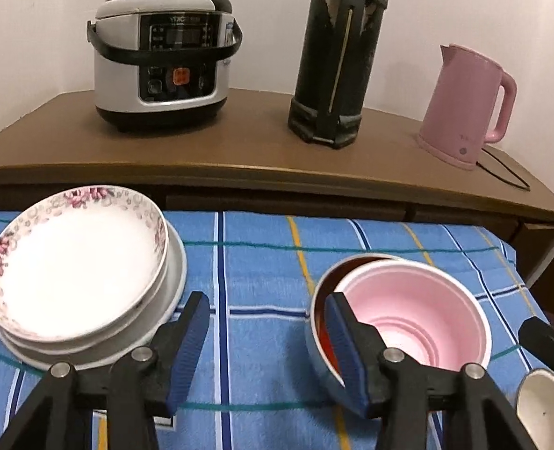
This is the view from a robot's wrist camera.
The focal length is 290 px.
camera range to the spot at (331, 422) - 6.2 inches
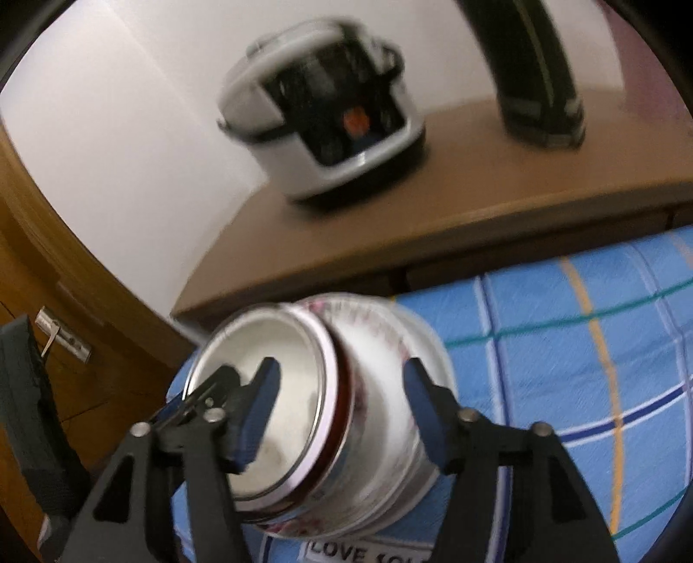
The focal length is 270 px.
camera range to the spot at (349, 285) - 10.1 inches
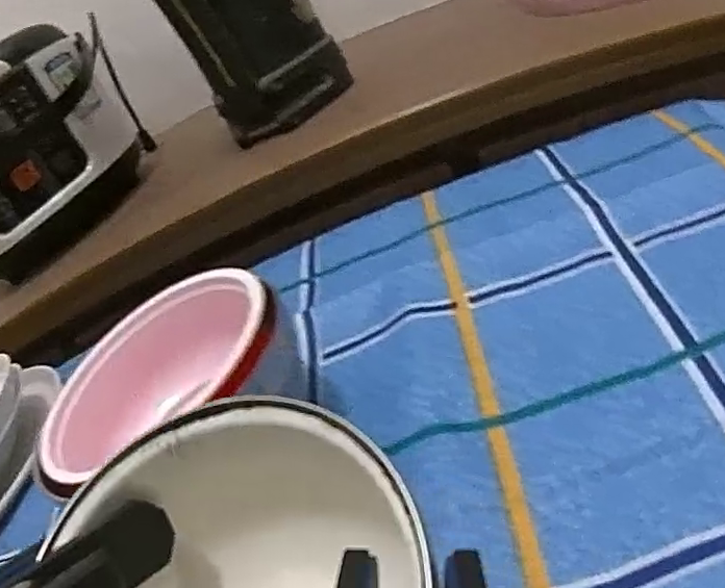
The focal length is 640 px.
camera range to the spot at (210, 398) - 8.0 inches
